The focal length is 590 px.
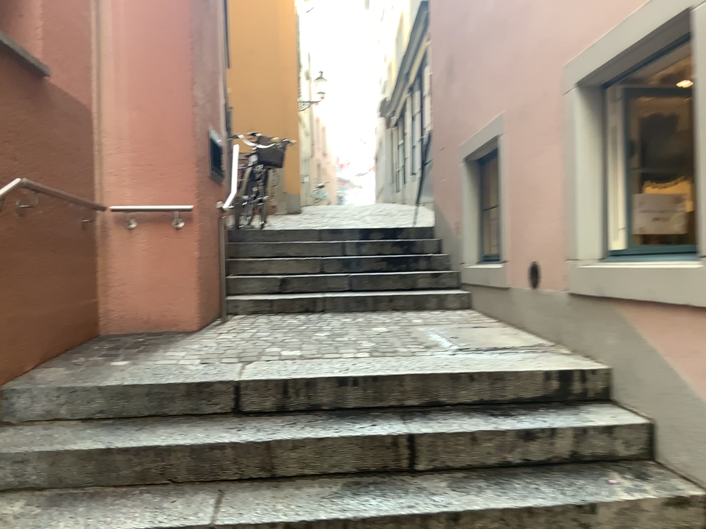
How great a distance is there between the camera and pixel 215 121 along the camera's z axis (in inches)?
179

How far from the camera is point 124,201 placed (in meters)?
3.88

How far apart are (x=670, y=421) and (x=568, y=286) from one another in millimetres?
951

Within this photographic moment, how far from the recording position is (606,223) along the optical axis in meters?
3.03

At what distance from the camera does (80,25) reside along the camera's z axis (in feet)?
11.6

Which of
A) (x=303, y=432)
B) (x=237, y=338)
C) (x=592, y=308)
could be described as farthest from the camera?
(x=237, y=338)

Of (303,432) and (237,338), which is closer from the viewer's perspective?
(303,432)

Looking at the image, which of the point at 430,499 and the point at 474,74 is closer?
the point at 430,499

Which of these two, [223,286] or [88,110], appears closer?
[88,110]

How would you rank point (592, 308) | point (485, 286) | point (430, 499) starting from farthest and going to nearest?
point (485, 286) → point (592, 308) → point (430, 499)

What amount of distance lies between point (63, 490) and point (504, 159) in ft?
11.1

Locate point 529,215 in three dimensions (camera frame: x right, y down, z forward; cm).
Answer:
(116, -32, 373)

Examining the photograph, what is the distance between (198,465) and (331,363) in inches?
31.4

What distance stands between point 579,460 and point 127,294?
2893 millimetres

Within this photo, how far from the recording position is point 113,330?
3867 millimetres

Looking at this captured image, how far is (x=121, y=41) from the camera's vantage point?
3885mm

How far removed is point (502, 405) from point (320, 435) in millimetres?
859

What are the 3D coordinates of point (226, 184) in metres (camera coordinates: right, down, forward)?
(-0.98, -0.65, 4.76)

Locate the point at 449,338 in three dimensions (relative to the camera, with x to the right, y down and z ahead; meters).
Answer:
(0.62, 0.45, 3.56)

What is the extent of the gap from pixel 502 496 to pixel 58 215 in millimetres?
2606

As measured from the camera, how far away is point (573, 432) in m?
2.40

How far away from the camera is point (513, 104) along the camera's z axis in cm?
395

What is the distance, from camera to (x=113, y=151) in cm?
387
